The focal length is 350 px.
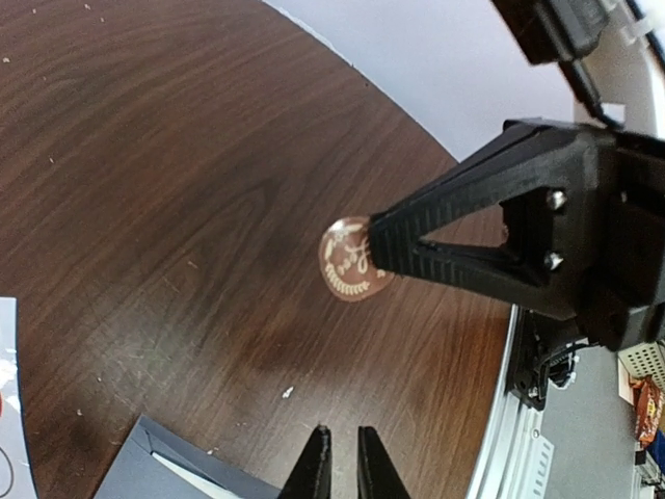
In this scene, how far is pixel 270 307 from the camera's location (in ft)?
0.730

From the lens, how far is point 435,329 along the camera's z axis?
0.291m

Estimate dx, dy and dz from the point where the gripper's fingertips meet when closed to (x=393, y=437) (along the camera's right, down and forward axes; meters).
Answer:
(0.036, 0.074, 0.135)

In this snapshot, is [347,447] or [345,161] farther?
[345,161]

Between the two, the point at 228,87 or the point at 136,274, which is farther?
the point at 228,87

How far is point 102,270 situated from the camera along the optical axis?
0.569 ft

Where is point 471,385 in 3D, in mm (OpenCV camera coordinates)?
(117, 112, 287)

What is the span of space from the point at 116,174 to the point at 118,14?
22.0cm

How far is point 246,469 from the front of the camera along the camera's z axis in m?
0.172

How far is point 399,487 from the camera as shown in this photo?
63 millimetres

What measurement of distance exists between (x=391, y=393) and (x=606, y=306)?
0.179 metres

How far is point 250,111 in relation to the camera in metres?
0.283

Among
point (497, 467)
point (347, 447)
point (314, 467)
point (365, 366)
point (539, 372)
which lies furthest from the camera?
point (539, 372)

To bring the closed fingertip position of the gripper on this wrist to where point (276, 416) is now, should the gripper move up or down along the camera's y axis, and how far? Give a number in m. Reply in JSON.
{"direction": "down", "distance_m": 0.041}

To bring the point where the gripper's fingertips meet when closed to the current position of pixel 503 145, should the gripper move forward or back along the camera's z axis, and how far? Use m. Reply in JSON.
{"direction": "forward", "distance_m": 0.019}

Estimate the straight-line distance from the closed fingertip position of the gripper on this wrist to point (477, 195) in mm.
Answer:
83

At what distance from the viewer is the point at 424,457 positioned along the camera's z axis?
0.763 ft

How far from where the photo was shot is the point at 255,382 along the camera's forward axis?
0.197 metres

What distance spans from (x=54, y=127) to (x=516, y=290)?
298mm

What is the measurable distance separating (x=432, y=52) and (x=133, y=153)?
1.232 feet

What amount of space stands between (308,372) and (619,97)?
8.63 inches

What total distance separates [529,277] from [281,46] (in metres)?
0.372

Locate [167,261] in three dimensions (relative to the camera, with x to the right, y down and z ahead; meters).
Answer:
(-0.107, 0.001, 0.198)

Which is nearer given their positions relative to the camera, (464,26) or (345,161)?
(345,161)

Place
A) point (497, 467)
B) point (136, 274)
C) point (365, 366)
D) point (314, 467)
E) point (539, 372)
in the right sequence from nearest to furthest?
point (314, 467), point (136, 274), point (365, 366), point (497, 467), point (539, 372)

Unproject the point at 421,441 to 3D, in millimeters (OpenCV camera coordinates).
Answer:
(61, 138, 238)

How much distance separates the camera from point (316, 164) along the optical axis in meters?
0.296
